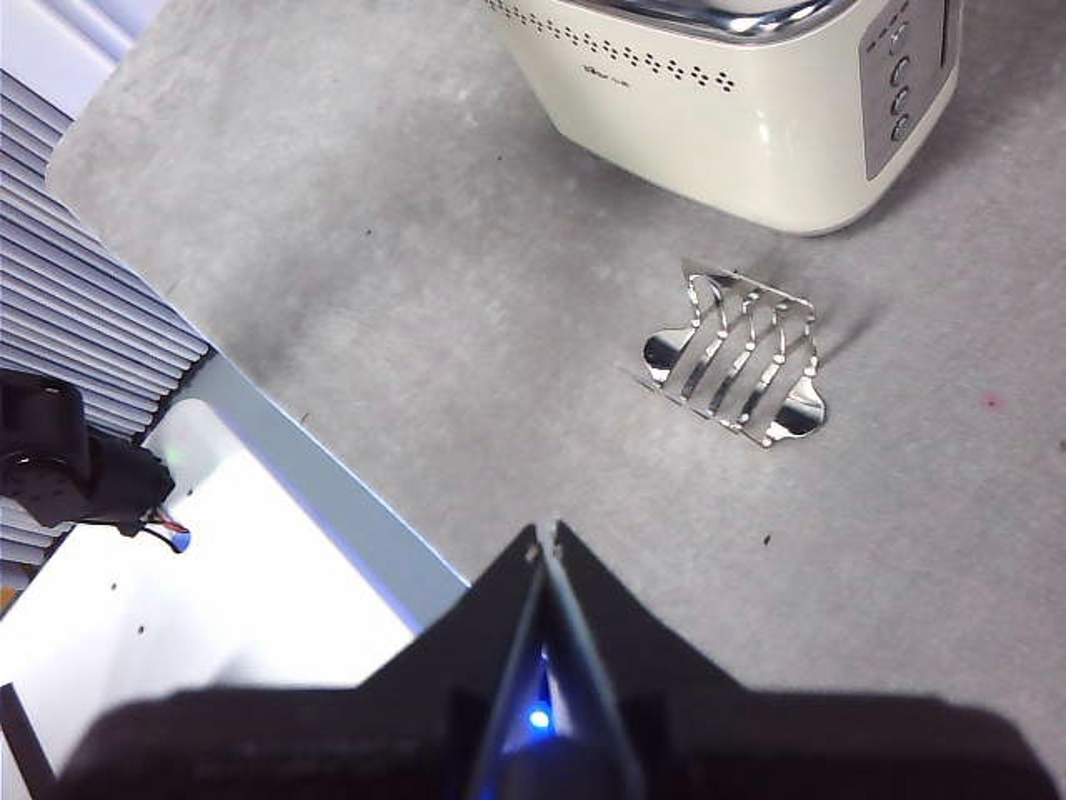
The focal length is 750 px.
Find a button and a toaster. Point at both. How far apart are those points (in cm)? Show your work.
Button: at (896, 42), depth ~ 32.8 cm
Toaster: at (775, 112), depth ~ 33.7 cm
Difference in the image plane ~ 5.7 cm
Depth difference = 33.7 - 32.8 = 0.9 cm
Total distance = sqrt(difference in the image plane**2 + depth difference**2) = sqrt(5.7**2 + 0.9**2) = 5.8 cm
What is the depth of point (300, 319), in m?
0.59
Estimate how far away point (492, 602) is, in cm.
9.8
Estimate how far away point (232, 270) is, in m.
0.64
